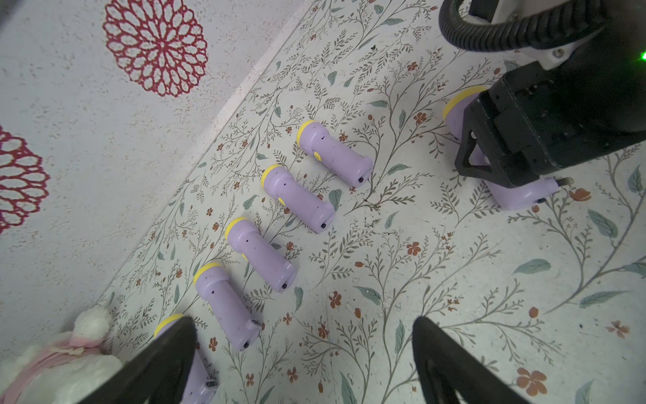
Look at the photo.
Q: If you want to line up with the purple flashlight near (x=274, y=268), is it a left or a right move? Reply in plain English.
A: The lateral correction needed for the purple flashlight near (x=274, y=268) is to the left.
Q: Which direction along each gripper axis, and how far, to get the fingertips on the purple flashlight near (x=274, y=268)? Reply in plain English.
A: In the end effector's own frame, reaching the purple flashlight near (x=274, y=268) takes a move of 2 inches to the left, 5 inches down and 6 inches forward.
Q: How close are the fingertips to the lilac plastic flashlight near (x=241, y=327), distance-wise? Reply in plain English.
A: Right now, the lilac plastic flashlight near (x=241, y=327) is 9 inches from the gripper tips.
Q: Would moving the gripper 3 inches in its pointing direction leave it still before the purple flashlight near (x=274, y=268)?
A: yes
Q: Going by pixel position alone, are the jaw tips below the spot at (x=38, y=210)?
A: Yes.
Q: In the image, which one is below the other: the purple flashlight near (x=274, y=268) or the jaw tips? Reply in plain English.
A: The jaw tips appear below the purple flashlight near (x=274, y=268) in the image.
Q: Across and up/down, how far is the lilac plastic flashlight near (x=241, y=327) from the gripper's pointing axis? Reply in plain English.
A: The in-plane displacement from the gripper axis to the lilac plastic flashlight near (x=241, y=327) amounts to 3 inches to the left and 7 inches down.
